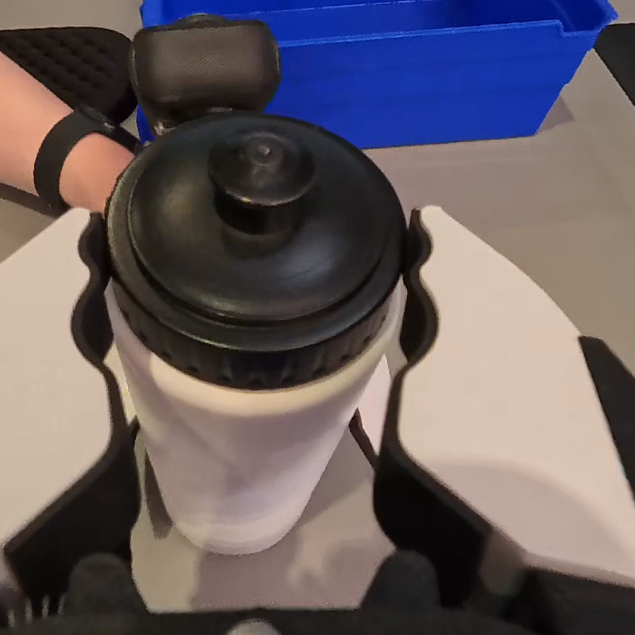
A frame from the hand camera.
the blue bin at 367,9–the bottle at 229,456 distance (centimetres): 48.5
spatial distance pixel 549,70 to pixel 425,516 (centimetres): 38.0
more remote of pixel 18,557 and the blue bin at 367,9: blue bin at 367,9
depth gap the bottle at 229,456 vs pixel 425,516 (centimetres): 7.6
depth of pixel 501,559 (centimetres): 6.9
